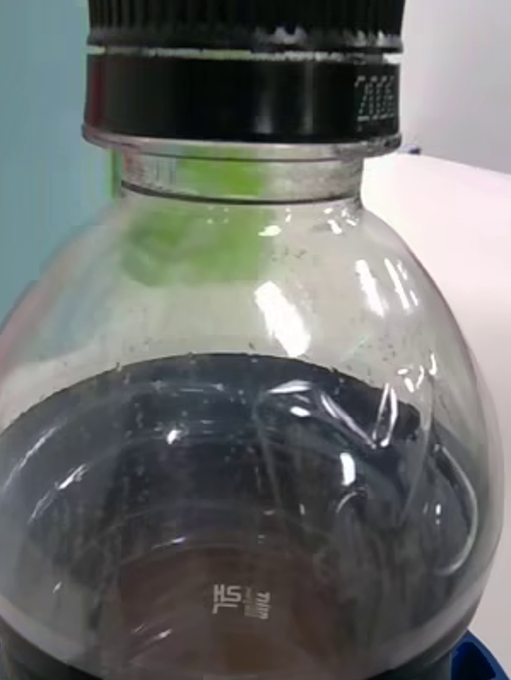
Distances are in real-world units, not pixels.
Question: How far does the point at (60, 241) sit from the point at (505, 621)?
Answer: My estimate is 274 mm.

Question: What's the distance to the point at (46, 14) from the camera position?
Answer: 307 mm from the camera.

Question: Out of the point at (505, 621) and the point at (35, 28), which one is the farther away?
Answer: the point at (35, 28)

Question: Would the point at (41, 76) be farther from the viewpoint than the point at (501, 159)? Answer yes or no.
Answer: No

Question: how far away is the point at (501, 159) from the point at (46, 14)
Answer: My estimate is 990 mm.

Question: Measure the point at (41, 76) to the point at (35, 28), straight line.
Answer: Somewhere around 20 mm.

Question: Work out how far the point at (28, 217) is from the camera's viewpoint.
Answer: 338 mm from the camera.

